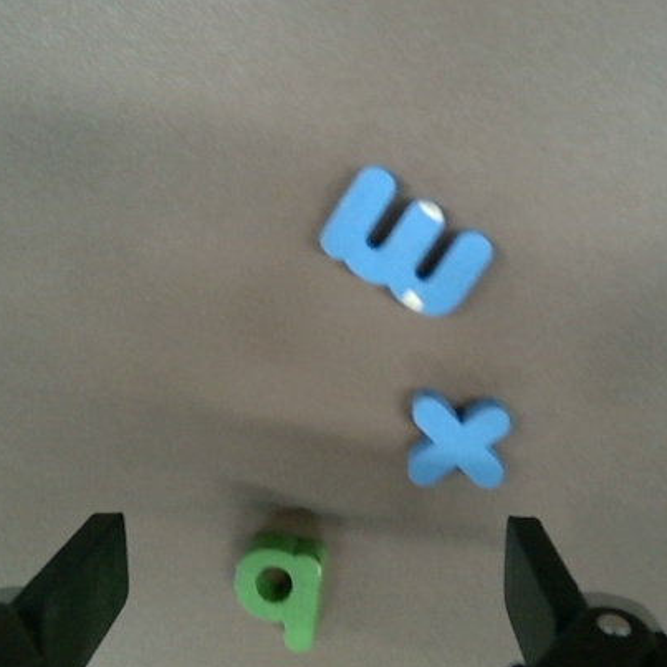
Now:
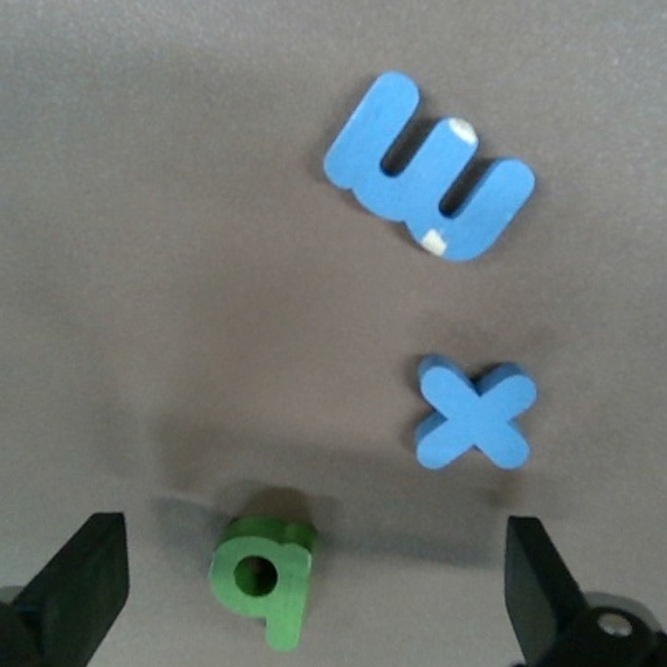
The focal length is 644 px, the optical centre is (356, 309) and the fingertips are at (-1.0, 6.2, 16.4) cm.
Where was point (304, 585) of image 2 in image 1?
[316, 592]
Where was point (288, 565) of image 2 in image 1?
[301, 574]
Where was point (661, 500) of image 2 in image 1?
[621, 514]
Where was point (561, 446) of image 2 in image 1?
[532, 467]
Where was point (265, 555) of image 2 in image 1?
[281, 566]
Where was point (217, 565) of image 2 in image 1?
[241, 575]
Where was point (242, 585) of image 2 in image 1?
[262, 593]
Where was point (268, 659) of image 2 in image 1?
[287, 660]
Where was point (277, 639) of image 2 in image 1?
[294, 641]
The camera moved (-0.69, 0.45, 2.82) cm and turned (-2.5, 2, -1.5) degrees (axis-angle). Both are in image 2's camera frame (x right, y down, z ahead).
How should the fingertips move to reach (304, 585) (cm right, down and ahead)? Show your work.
In image 1: (316, 592)
Lens distortion: small
Corrected for the turn = (316, 592) rotated by (2.5, -2, 1.5) degrees = (287, 558)
Disparity in y = 558 - 585 = -27 px
Pixels from centre = 558 - 309 = 249 px
Depth = (focal length * move down - pixels from centre * move ahead) / disparity = (644 * 0.45 - 249 * 2.82) / (-27) = (289.8 - 702.18) / (-27) = -412.38 / (-27) = 15.3 cm
Right of the camera = (x - centre x) * depth / focal length = (304 - 356) * 15.3 / 644 = -1.2 cm
Down from the camera = (y - centre y) * depth / focal length = (585 - 309) * 15.3 / 644 = 6.6 cm
From the fingertips = (right, down, depth) - fingertips = (-1.2, 6.6, 15.3) - (-1.0, 6.2, 16.4) = (-0.2, 0.4, -1.1) cm
Between the fingers? yes
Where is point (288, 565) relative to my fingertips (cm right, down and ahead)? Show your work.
In image 1: (301, 574)
Lens distortion: small
Corrected for the turn = (301, 574) rotated by (2.5, -2, 1.5) degrees = (273, 541)
Disparity in y = 541 - 565 = -24 px
Pixels from centre = 541 - 309 = 232 px
Depth = (focal length * move down - pixels from centre * move ahead) / disparity = (644 * 0.45 - 232 * 2.82) / (-24) = (289.8 - 654.24) / (-24) = -364.44 / (-24) = 15.2 cm
Right of the camera = (x - centre x) * depth / focal length = (288 - 356) * 15.2 / 644 = -1.6 cm
Down from the camera = (y - centre y) * depth / focal length = (565 - 309) * 15.2 / 644 = 6.0 cm
From the fingertips = (right, down, depth) - fingertips = (-1.6, 6.0, 15.2) - (-1.0, 6.2, 16.4) = (-0.6, -0.2, -1.2) cm
Between the fingers? yes
